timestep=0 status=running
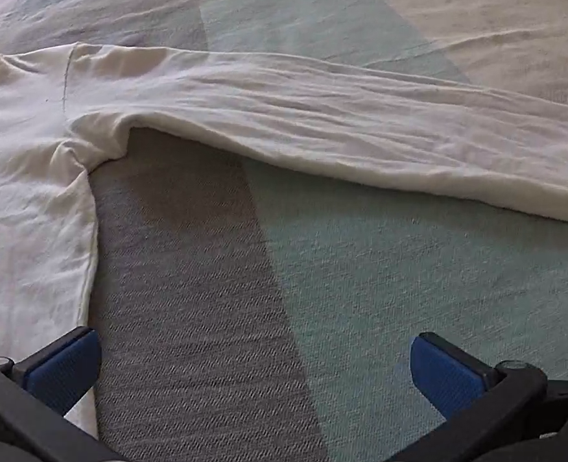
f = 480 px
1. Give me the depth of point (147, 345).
Looks like 8.2 inches.
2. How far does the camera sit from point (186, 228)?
It's roughly 9.8 inches from the lens.
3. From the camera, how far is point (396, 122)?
Roughly 11.3 inches from the viewpoint.
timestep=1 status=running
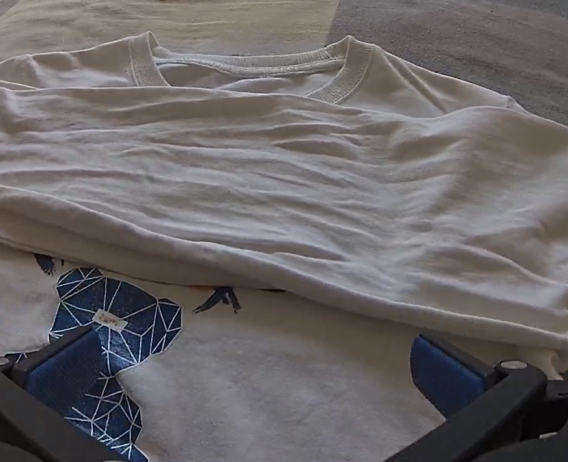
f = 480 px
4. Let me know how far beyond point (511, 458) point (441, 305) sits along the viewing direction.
Close to 5.1 inches.
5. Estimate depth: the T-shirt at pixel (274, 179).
Maybe 9.9 inches.
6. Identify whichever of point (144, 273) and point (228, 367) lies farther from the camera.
Point (144, 273) is the more distant one.
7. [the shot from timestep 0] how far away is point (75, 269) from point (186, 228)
Best guess: 2.4 inches.
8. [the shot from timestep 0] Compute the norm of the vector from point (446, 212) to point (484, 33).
~8.6 inches
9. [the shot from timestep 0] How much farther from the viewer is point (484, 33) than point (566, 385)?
About 11.0 inches further away.
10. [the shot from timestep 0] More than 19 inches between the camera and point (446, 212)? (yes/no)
No
